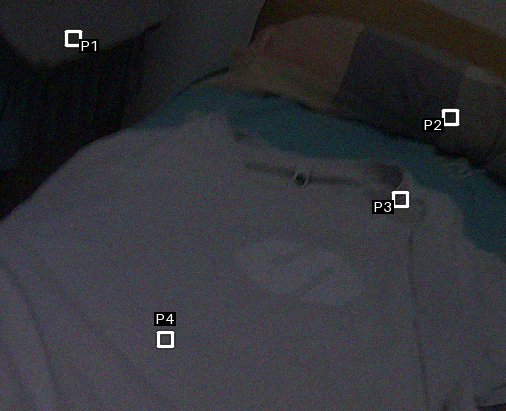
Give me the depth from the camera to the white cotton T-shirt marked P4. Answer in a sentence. The image puts the white cotton T-shirt marked P4 at a depth of 316 millimeters.
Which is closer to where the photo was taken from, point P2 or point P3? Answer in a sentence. Of point P2 and point P3, the lower depth value goes to point P3.
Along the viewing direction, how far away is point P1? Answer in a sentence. From the lens, point P1 is about 841 millimeters away.
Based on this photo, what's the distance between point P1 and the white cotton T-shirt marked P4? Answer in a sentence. The distance of point P1 from the white cotton T-shirt marked P4 is about 665 millimeters.
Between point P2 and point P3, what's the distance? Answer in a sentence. The straight-line distance between point P2 and point P3 is 306 millimeters.
